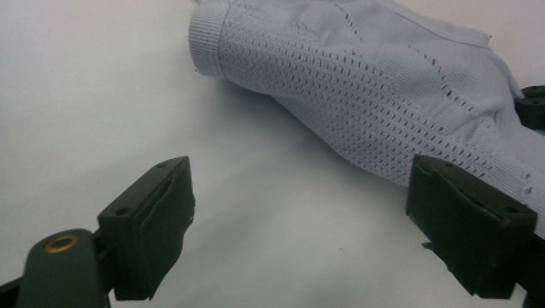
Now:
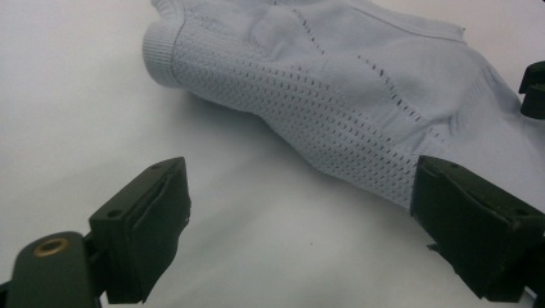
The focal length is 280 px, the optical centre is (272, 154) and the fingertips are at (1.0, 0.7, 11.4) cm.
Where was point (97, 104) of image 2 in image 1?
[131, 99]
